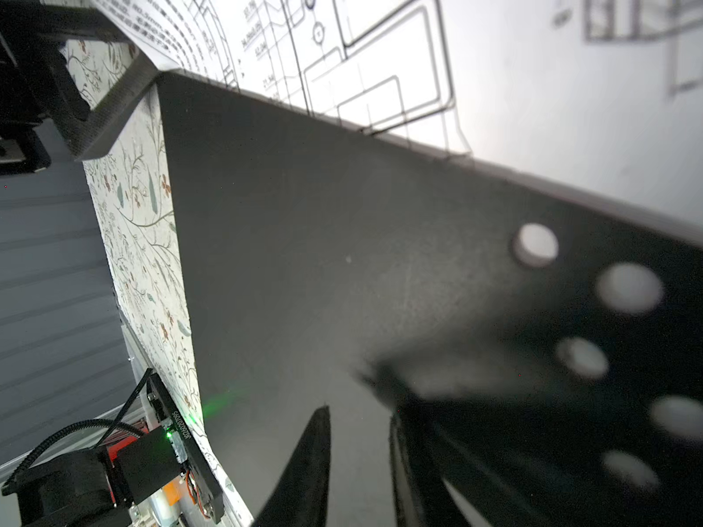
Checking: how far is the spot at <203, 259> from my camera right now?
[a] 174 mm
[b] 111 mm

[a]

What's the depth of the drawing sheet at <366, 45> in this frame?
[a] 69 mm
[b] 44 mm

[a]

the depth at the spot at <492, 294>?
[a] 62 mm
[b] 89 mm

[a]

